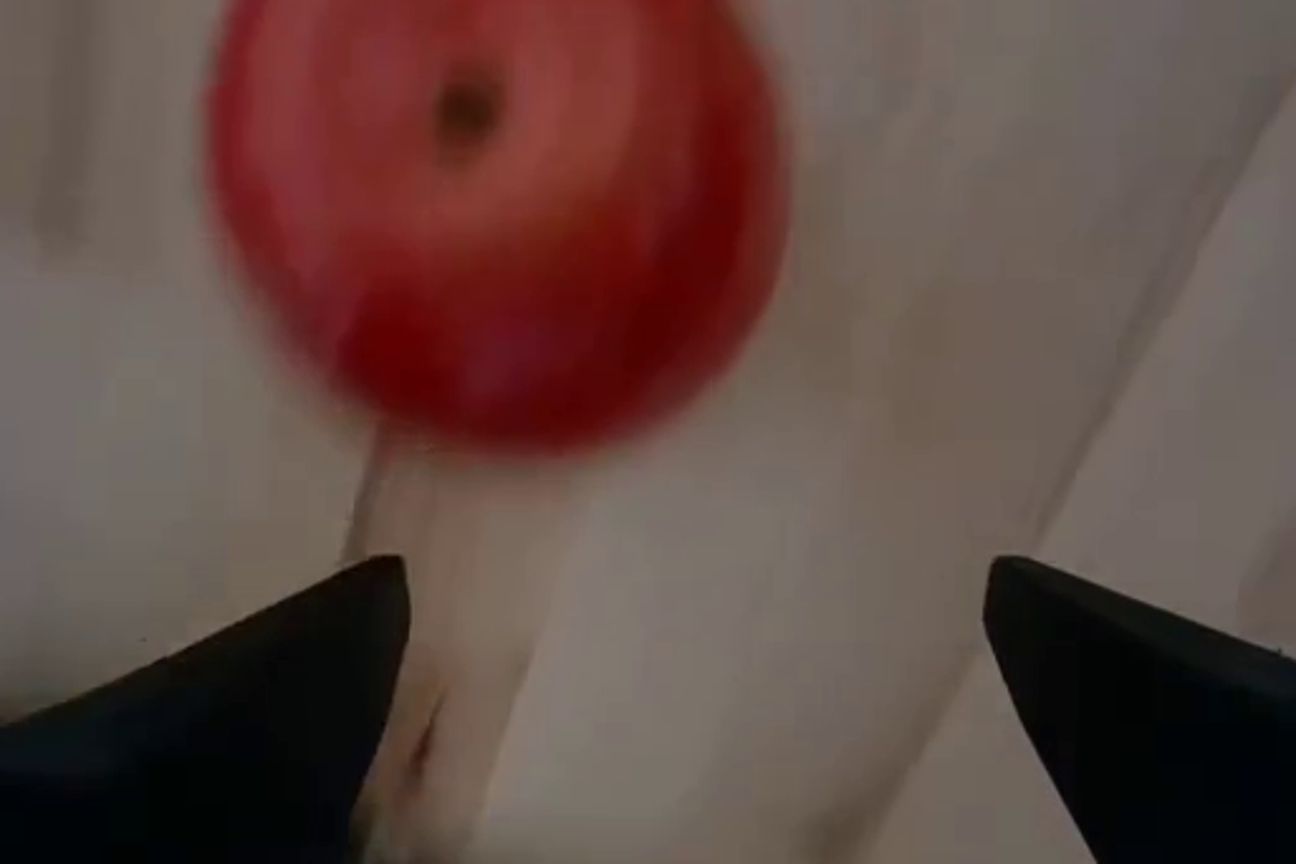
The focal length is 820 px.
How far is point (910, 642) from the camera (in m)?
0.183
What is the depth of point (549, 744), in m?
0.189
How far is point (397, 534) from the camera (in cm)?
17.3
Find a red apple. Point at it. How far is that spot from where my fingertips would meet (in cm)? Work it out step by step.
Where the fingertips would meet: pixel (713, 601), depth ≈ 11.0 cm
Red apple: pixel (498, 155), depth ≈ 14.9 cm
Forward = object depth - fingertip depth = 14.9 - 11.0 = 3.9 cm
Right of the fingertips ≈ -3.6 cm
Down from the fingertips ≈ -7.5 cm
Total distance = √(forward² + right² + down²) = √(3.9² + (-3.6)² + (-7.5)²) = 9.2 cm
